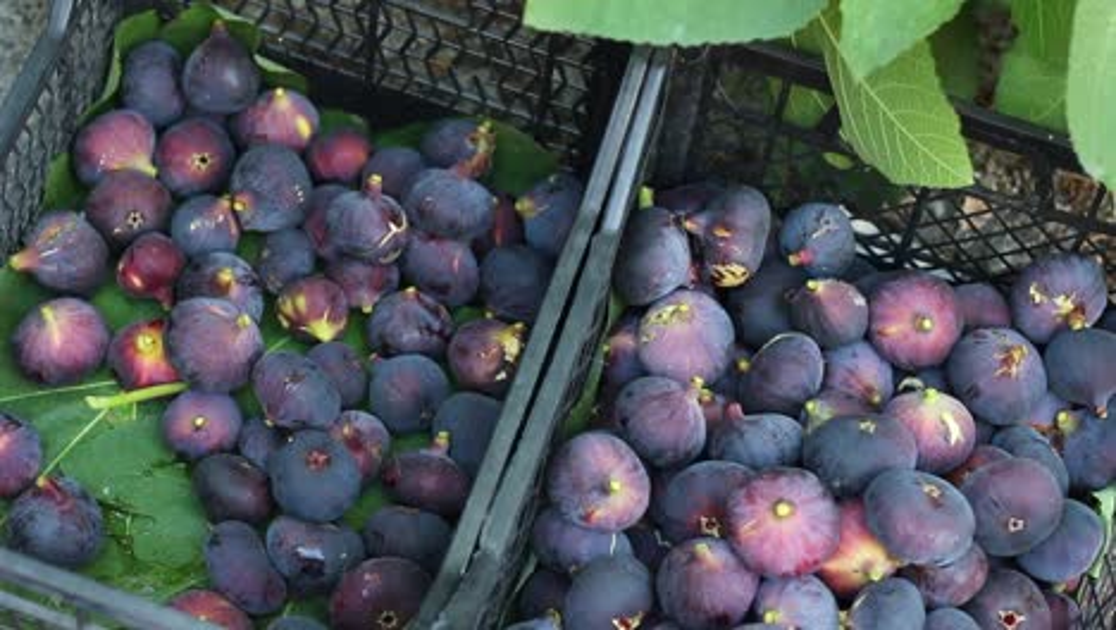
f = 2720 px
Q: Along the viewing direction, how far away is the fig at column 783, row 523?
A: 111.6 centimeters.
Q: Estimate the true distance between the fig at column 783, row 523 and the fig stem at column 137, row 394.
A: 30.7 centimeters.
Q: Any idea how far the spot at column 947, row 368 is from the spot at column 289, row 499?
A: 30.1 centimeters.
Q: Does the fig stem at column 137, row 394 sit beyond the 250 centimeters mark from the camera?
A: No.
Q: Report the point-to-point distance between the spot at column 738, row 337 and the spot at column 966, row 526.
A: 16.3 centimeters.
